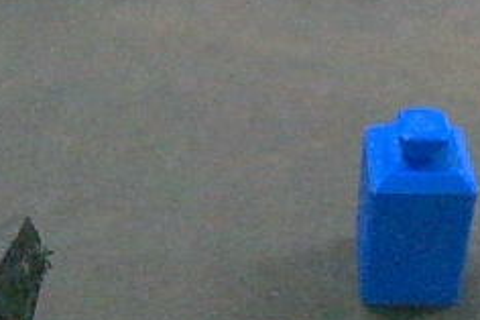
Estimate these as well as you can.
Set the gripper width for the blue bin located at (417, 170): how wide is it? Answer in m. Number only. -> 0.050
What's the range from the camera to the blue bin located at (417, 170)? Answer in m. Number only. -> 0.350
